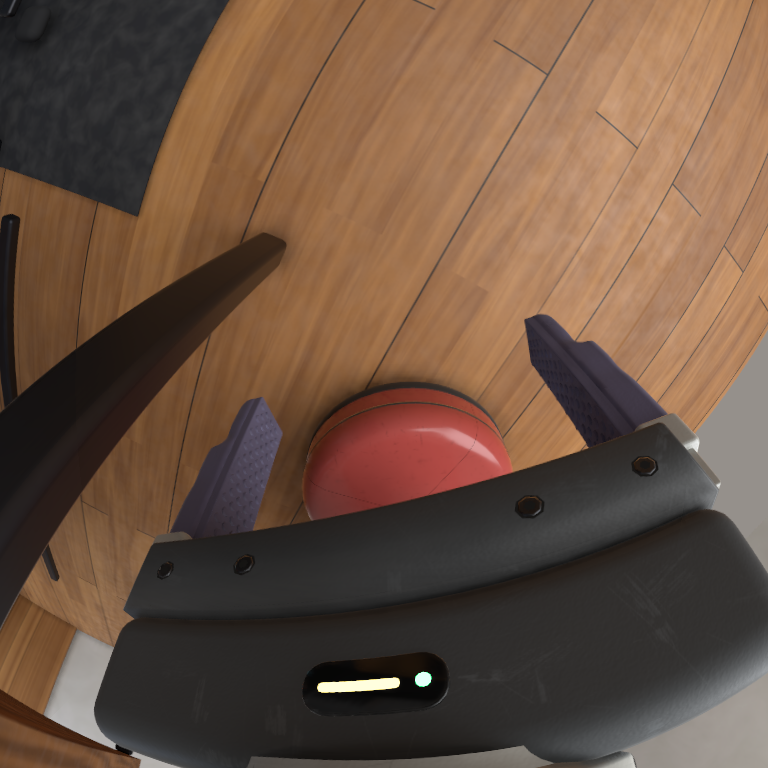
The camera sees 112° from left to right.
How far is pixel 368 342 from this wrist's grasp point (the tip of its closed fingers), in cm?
65.5

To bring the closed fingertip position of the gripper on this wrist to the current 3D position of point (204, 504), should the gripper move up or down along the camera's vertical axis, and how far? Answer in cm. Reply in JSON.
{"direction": "down", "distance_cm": 3.7}

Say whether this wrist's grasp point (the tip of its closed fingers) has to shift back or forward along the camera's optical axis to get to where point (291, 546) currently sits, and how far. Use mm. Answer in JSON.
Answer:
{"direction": "back", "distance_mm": 88}

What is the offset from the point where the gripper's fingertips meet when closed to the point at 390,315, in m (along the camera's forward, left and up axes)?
(0.620, -0.008, 0.134)

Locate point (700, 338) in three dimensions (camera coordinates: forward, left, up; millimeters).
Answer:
(795, -833, 120)

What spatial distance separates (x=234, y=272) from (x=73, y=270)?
60.0 cm

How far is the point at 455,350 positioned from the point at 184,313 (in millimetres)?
591

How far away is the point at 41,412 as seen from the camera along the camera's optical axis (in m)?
0.165

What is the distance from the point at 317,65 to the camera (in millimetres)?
528

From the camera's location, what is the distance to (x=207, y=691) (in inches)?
1.61

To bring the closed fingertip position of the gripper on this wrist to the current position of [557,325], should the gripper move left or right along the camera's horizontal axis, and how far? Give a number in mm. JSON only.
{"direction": "right", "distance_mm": 56}

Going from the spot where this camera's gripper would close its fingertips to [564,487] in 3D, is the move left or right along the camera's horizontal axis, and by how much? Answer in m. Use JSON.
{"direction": "right", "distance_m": 0.024}

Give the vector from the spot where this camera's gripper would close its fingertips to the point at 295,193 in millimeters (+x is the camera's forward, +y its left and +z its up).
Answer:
(496, 166, 347)

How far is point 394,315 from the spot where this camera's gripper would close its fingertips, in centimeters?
63.5

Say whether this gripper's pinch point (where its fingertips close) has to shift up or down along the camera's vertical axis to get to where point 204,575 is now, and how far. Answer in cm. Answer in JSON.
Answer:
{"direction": "down", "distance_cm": 3.8}

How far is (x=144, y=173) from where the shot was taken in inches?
23.50

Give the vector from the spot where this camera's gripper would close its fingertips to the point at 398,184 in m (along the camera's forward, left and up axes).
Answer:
(0.493, -0.022, 0.358)

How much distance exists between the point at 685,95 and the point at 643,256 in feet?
1.331

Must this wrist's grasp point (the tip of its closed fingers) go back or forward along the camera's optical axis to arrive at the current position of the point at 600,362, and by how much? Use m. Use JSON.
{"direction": "back", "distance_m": 0.052}

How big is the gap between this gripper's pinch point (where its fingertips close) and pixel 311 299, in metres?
0.640
